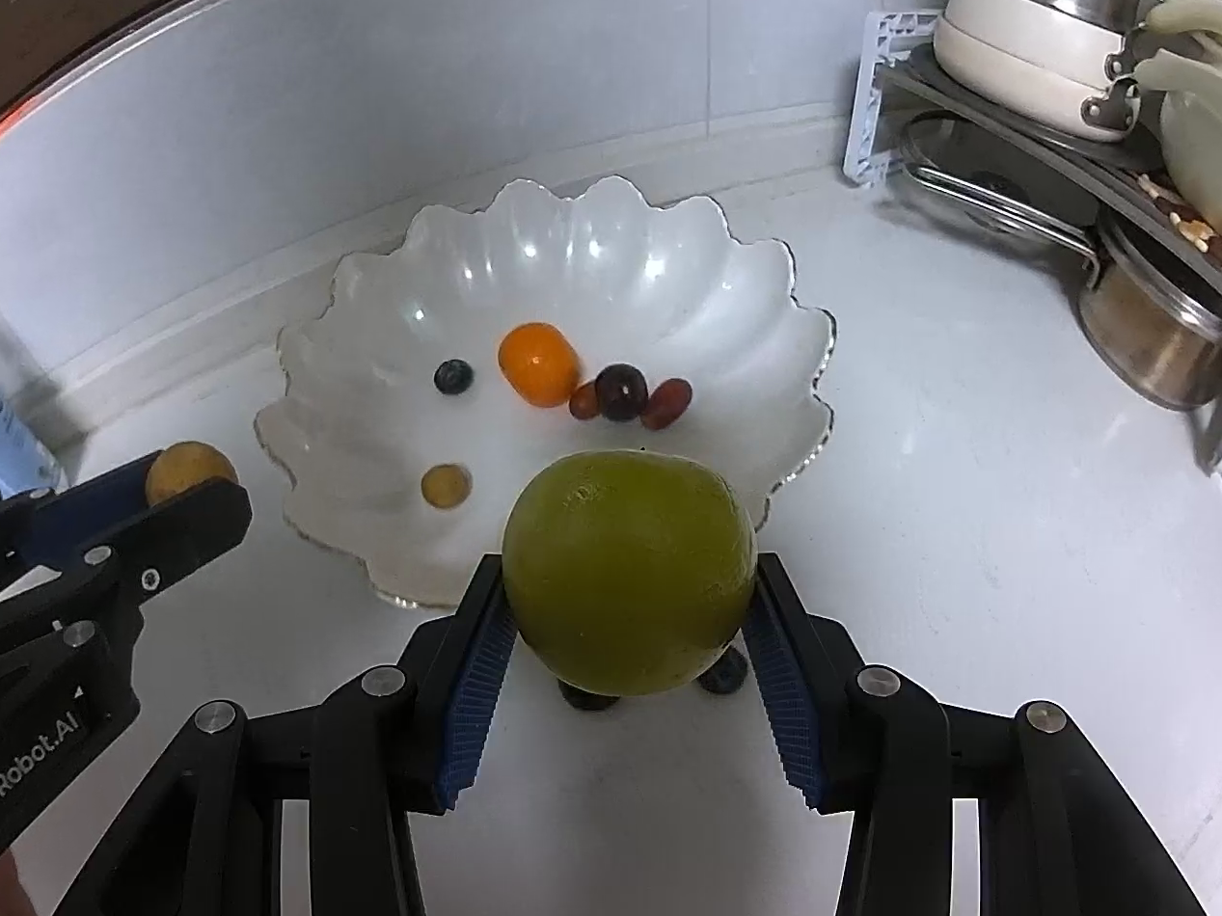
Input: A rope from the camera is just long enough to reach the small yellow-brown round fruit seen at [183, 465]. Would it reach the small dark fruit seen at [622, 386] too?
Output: no
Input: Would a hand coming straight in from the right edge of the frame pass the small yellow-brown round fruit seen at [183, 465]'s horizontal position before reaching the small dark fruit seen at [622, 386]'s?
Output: no
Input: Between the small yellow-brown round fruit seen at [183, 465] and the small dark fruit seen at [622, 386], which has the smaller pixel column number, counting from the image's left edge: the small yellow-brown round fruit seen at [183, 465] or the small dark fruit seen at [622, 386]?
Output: the small yellow-brown round fruit
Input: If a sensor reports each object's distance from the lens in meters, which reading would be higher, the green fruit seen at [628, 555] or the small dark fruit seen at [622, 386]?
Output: the small dark fruit
